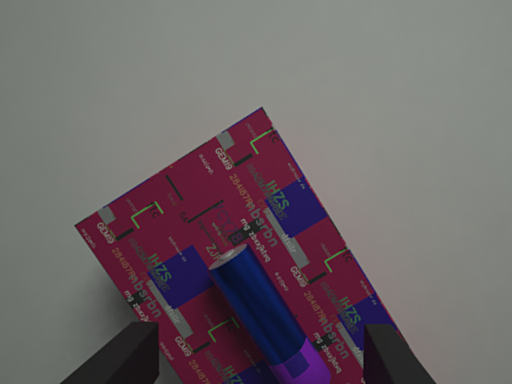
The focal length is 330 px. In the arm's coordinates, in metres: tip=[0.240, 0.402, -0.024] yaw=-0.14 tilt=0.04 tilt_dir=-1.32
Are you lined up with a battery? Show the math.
Battery: pixel (267, 318)
Spot straight below the gripper: (264, 327)
Gap right in the picture ≈ 0.002 m
Gap up in the picture ≈ 0.003 m
Picture right, in the arm's axes = (cos(yaw), sin(yaw)) = (cos(-0.14), sin(-0.14)) = (0.990, -0.140)
Picture up, in the arm's axes = (-sin(yaw), cos(yaw)) = (0.140, 0.990)
Move = gap right × picture right + gap up × picture up = 0.002 × (0.990, -0.140) + 0.003 × (0.140, 0.990) = (0.002, 0.003) m
New position = tip + move = (0.240, 0.402) + (0.002, 0.003) = (0.242, 0.405) m
Length of the move = √(0.002² + 0.003²) = 0.004 m
Lined up (within 0.02 m)? 0.004 < 0.02, so yes
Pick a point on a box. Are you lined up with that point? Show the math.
Box: pixel (216, 218)
Spot straight below the gripper: (264, 327)
Gap right in the picture ≈ -0.023 m
Gap up in the picture ≈ 0.041 m
Picture right, in the arm's axes = (cos(yaw), sin(yaw)) = (cos(-0.14), sin(-0.14)) = (0.990, -0.140)
Picture up, in the arm's axes = (-sin(yaw), cos(yaw)) = (0.140, 0.990)
Move = gap right × picture right + gap up × picture up = -0.023 × (0.990, -0.140) + 0.041 × (0.140, 0.990) = (-0.017, 0.044) m
New position = tip + move = (0.240, 0.402) + (-0.017, 0.044) = (0.223, 0.446) m
Length of the move = √((-0.017)² + 0.044²) = 0.047 m
Lined up (within 0.02 m)? 0.047 ≥ 0.02, so no
